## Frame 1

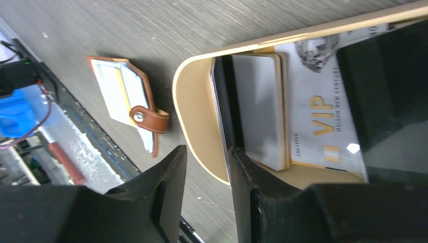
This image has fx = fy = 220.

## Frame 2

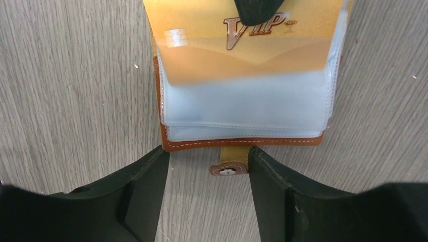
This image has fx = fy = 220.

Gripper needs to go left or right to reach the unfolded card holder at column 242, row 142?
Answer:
Right.
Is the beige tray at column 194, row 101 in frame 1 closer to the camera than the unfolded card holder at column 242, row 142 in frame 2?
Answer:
No.
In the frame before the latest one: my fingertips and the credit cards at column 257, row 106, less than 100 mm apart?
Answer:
Yes.
